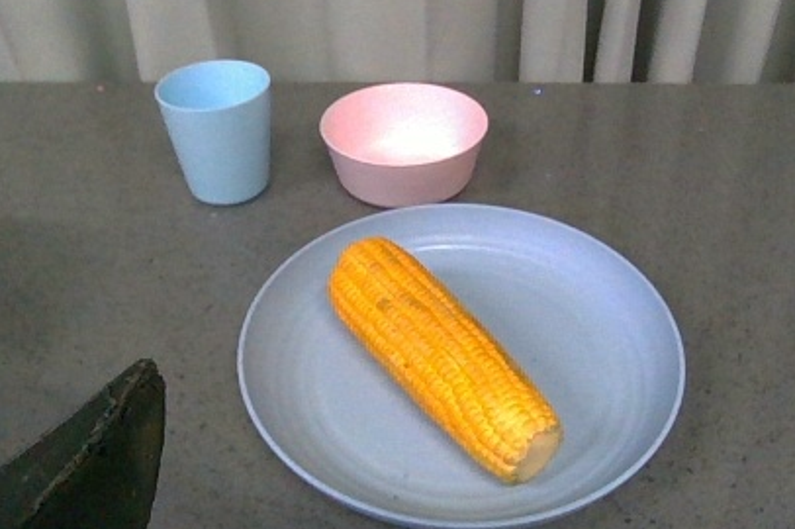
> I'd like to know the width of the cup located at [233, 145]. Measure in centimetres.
6.5 cm
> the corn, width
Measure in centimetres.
4.7 cm
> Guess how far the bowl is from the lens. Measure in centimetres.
60.1 cm
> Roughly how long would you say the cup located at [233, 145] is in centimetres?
10.1 cm
